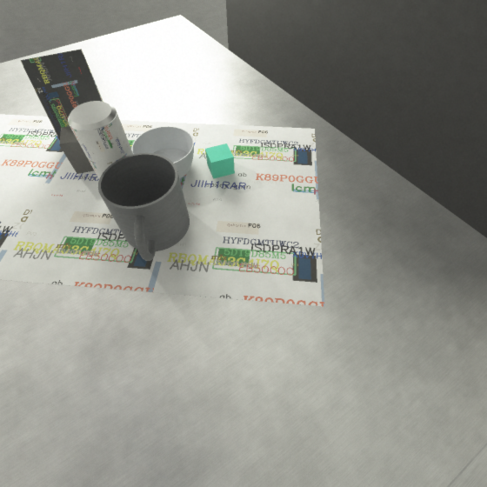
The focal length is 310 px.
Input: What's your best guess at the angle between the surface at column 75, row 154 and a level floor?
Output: 90 degrees
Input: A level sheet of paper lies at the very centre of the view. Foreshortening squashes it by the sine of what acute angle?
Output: 56 degrees
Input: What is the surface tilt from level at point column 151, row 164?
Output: 90 degrees
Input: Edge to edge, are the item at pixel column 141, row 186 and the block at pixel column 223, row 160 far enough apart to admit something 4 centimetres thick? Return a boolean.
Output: true
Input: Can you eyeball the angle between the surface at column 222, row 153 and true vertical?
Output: 90 degrees
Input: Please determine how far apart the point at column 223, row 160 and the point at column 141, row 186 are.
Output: 12 centimetres
